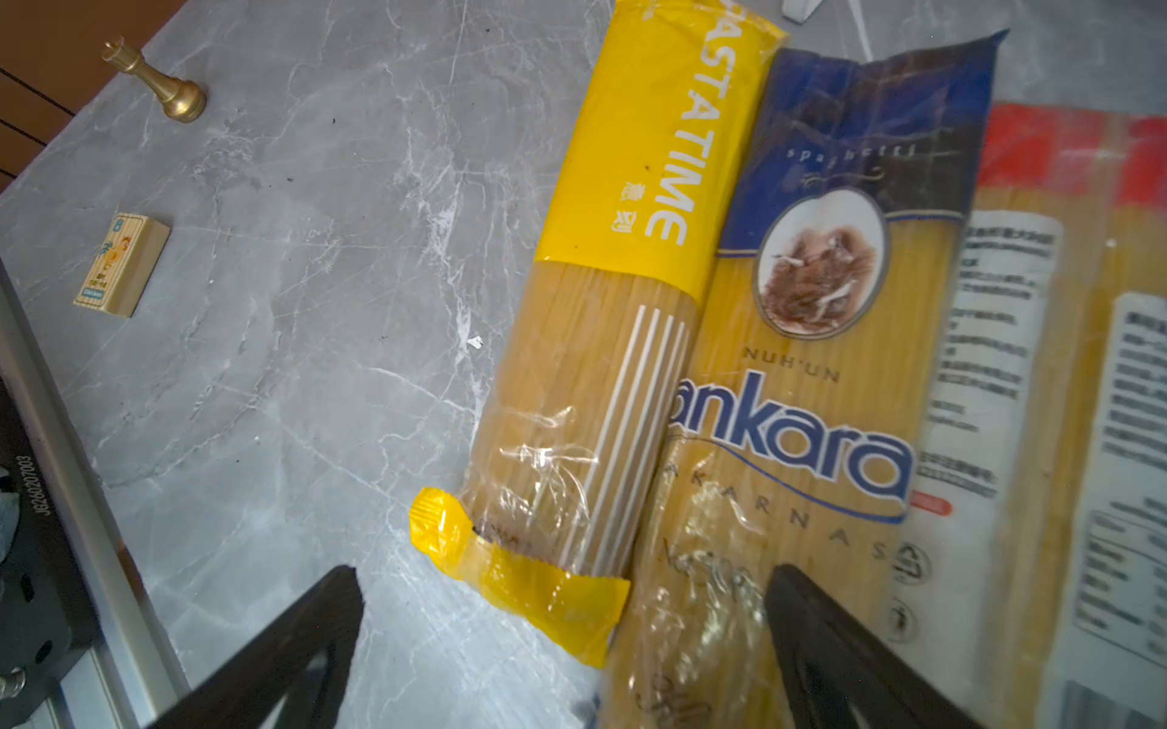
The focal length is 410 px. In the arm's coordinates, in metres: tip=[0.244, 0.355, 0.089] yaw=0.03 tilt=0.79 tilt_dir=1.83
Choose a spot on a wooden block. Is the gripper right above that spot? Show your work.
Wooden block: pixel (135, 239)
Going straight down, the gripper lands at: (592, 558)
Gap right in the image: about -0.284 m
Gap up in the image: about 0.161 m
Image right, in the arm's axes = (cos(yaw), sin(yaw)) = (cos(0.03), sin(0.03)) = (1.000, 0.030)
Image up, in the arm's axes = (-sin(yaw), cos(yaw)) = (-0.030, 1.000)
Move = gap right * image right + gap up * image up = -0.284 * (1.000, 0.030) + 0.161 * (-0.030, 1.000) = (-0.289, 0.152) m
Target = tip + move = (0.244, 0.355) + (-0.289, 0.152) = (-0.045, 0.507) m
Length of the move = sqrt((-0.289)^2 + 0.152^2) = 0.327 m
Lined up (within 0.02 m)? 0.327 >= 0.02, so no
